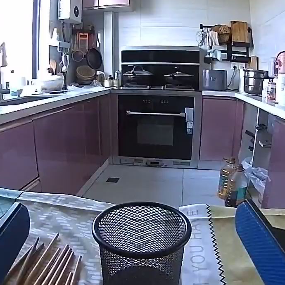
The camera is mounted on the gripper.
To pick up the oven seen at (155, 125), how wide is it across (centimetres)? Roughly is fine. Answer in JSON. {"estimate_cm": 87}
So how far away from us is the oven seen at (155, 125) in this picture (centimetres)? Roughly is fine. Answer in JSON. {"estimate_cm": 251}
